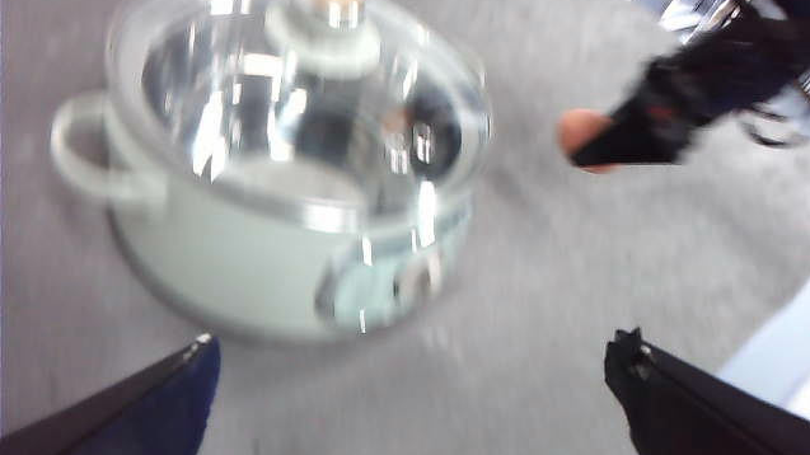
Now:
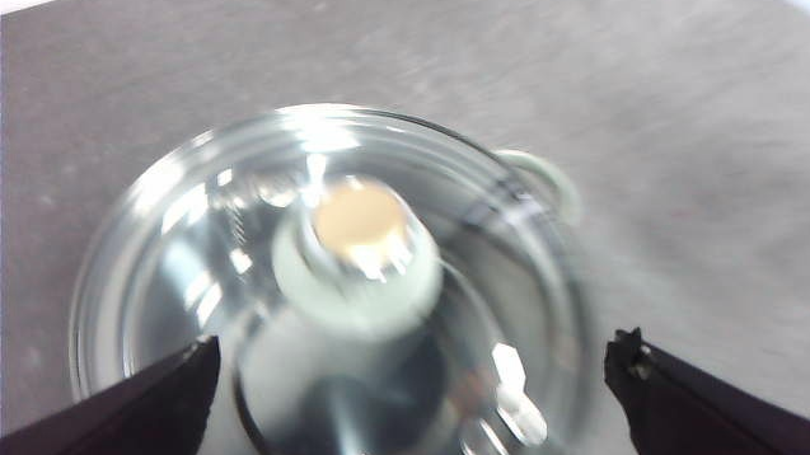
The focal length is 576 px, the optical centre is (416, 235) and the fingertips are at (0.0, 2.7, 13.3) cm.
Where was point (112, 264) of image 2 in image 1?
[145, 27]
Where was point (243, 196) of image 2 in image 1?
[250, 15]
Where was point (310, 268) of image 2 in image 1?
[294, 21]
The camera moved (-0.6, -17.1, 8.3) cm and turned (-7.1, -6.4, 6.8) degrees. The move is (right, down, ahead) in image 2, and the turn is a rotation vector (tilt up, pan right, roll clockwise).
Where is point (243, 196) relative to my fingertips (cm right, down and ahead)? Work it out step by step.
In image 1: (250, 15)
Lens distortion: small
With the camera's turn undone = (250, 15) rotated by (7.1, 6.4, -6.8) degrees = (281, -45)
Parallax in y = -45 - 196 = -241 px
Pixels from centre = -45 - 235 = -280 px
Depth = (focal length * move down - pixels from centre * move ahead) / parallax = (576 * (-17.1) - (-280) * 8.3) / (-241) = (-9849.6 - (-2324)) / (-241) = -7525.6 / (-241) = 31.2 cm
Right of the camera = (x - centre x) * depth / focal length = (243 - 416) * 31.2 / 576 = -9.4 cm
Down from the camera = (y - centre y) * depth / focal length = (196 - 235) * 31.2 / 576 = -2.1 cm
From the fingertips = (right, down, depth) - fingertips = (-9.4, -2.1, 31.2) - (0.0, 2.7, 13.3) = (-9.4, -4.8, 17.9) cm
Between the fingers? no
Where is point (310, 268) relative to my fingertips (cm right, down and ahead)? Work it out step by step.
In image 1: (294, 21)
Lens distortion: small
With the camera's turn undone = (294, 21) rotated by (7.1, 6.4, -6.8) degrees = (326, -46)
Parallax in y = -46 - 268 = -314 px
Pixels from centre = -46 - 235 = -281 px
Depth = (focal length * move down - pixels from centre * move ahead) / parallax = (576 * (-17.1) - (-281) * 8.3) / (-314) = (-9849.6 - (-2332.3)) / (-314) = -7517.3 / (-314) = 23.9 cm
Right of the camera = (x - centre x) * depth / focal length = (310 - 416) * 23.9 / 576 = -4.4 cm
Down from the camera = (y - centre y) * depth / focal length = (268 - 235) * 23.9 / 576 = 1.4 cm
From the fingertips = (right, down, depth) - fingertips = (-4.4, 1.4, 23.9) - (0.0, 2.7, 13.3) = (-4.4, -1.3, 10.6) cm
Between the fingers? no
